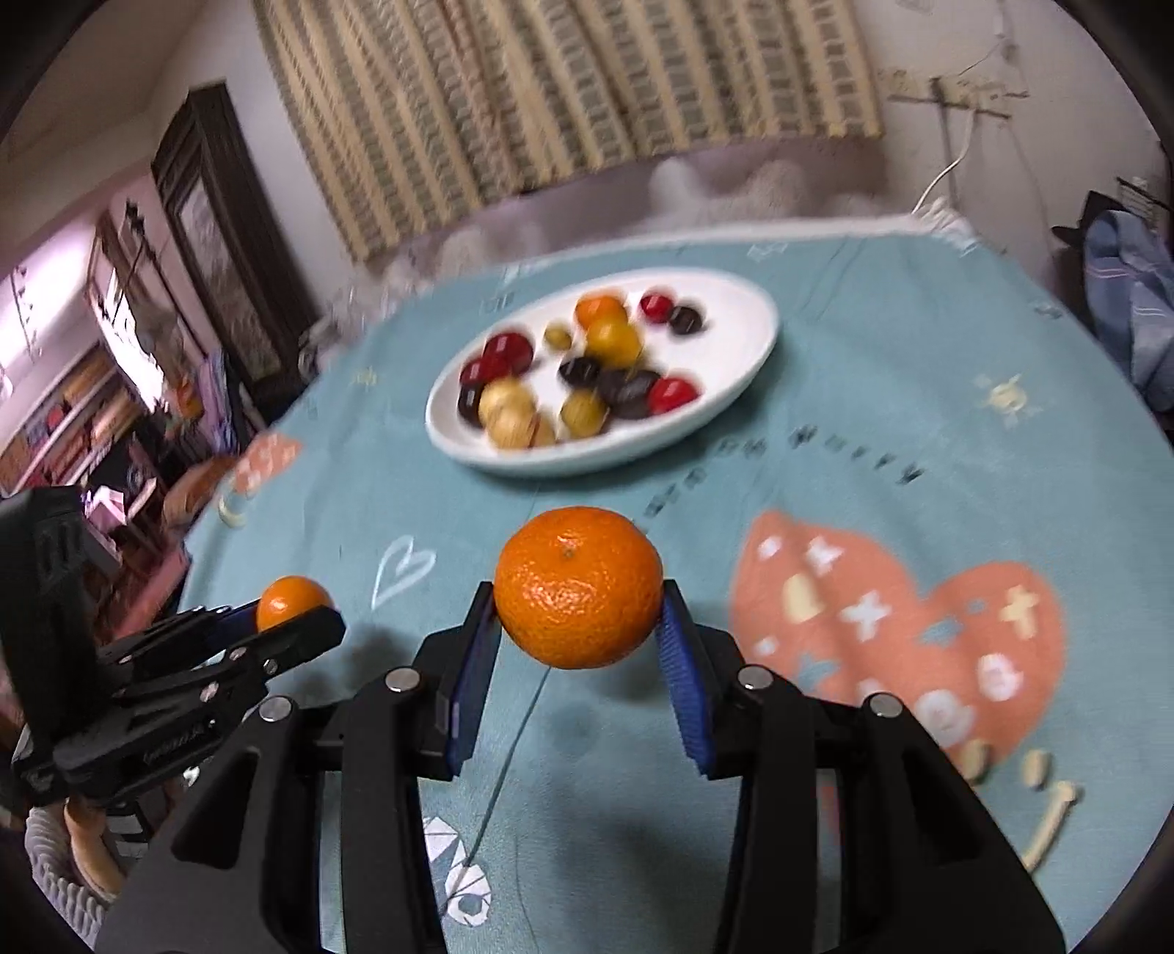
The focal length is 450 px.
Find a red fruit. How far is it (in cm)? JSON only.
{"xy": [670, 392], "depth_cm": 22.9}
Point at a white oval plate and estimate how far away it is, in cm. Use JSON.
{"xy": [735, 343], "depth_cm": 29.1}
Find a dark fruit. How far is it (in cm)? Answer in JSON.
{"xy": [687, 319], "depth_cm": 31.7}
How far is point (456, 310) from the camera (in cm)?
57.7
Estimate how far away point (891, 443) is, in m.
0.192
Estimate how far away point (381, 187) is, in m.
0.964
